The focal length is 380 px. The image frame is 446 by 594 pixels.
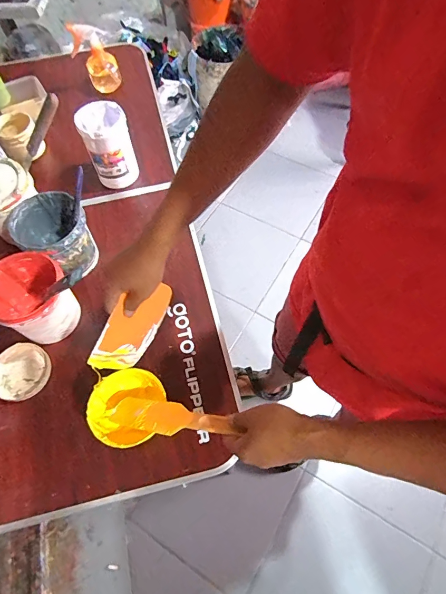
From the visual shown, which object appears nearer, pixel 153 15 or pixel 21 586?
pixel 21 586

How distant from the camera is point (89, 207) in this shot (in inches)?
32.13

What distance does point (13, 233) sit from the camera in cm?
63.6

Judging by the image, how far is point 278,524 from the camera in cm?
113.4

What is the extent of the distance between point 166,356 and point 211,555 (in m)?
0.785

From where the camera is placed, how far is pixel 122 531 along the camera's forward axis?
109.5cm

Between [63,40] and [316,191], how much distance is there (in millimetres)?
1381

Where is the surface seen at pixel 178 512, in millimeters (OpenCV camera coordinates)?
(-136, 655, 1146)

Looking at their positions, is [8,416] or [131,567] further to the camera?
[131,567]

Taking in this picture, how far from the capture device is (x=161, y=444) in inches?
23.39

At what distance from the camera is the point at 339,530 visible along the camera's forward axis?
3.805 feet

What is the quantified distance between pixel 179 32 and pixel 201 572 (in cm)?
217.1

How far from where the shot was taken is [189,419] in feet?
1.658

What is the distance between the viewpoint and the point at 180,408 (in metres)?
0.525

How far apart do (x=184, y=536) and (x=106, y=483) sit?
0.705m

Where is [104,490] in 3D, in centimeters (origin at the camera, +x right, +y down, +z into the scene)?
(-17.6, 28.9, 55.8)

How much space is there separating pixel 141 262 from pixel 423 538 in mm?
1263

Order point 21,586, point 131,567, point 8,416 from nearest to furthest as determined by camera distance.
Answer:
1. point 8,416
2. point 21,586
3. point 131,567

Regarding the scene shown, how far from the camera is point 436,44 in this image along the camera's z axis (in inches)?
8.14

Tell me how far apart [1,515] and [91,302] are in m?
0.380

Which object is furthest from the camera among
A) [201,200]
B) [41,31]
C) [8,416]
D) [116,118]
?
[41,31]

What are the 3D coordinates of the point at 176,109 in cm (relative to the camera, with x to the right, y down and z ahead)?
(-21.2, -84.7, 169.0)

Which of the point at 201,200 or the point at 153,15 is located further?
the point at 153,15
